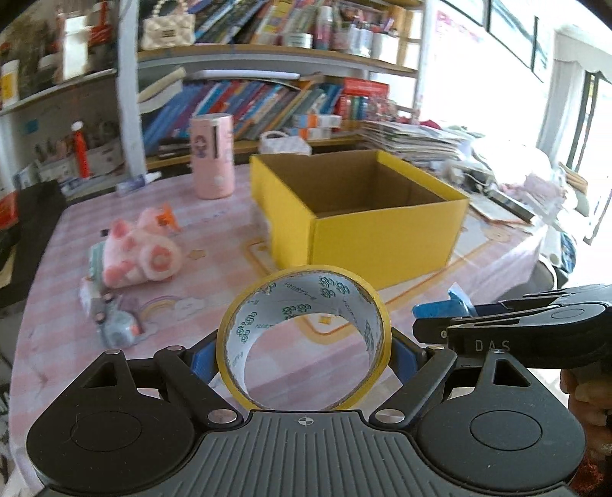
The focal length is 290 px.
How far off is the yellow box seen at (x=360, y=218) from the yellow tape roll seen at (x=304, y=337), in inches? My estimate is 5.2 inches.
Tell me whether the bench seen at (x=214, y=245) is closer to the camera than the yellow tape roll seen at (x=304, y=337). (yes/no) no
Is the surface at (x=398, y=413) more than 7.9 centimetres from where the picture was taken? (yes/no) no
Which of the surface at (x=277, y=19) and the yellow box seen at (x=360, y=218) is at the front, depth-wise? The yellow box seen at (x=360, y=218) is in front.
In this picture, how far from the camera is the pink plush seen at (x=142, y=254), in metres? Looks like 0.295 metres.
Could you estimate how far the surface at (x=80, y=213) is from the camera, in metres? 0.481 metres from the camera.
